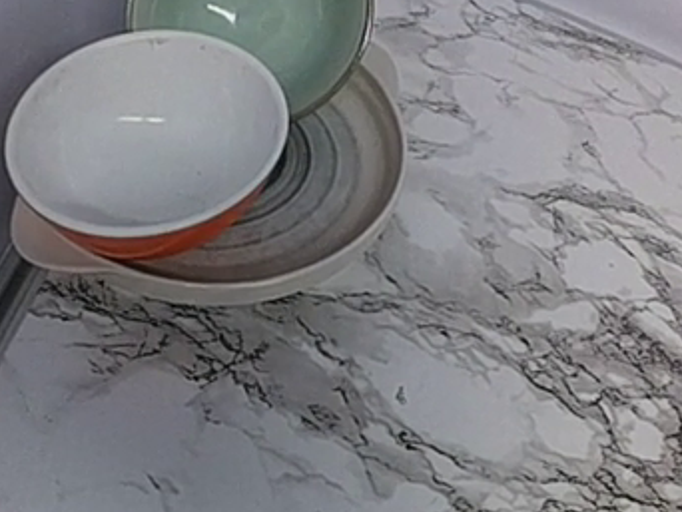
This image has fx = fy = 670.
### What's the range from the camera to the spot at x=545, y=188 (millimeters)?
374

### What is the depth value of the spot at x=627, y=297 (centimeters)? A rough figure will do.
34

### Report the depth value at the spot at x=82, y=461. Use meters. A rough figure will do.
0.25

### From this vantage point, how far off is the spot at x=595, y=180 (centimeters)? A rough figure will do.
39

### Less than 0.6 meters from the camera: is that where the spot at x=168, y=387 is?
yep

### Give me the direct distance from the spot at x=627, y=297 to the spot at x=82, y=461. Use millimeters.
280

